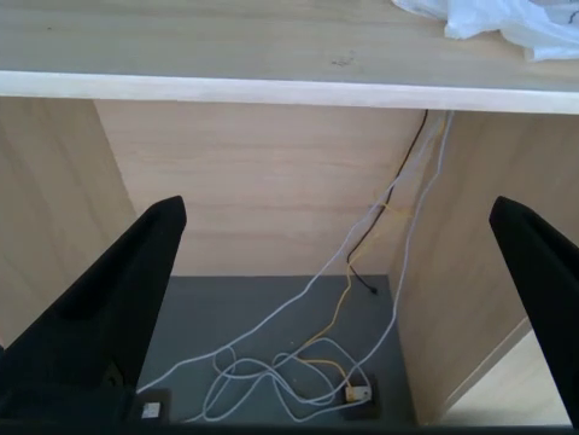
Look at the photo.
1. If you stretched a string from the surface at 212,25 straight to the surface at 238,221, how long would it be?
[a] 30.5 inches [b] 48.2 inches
a
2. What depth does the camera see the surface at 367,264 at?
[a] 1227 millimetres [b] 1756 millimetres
a
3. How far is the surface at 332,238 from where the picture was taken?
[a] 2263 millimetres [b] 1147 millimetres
b
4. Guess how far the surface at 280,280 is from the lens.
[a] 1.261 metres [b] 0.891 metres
a
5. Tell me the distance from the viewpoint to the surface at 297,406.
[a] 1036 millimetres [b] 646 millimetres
a
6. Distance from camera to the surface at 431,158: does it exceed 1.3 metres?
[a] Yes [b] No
b
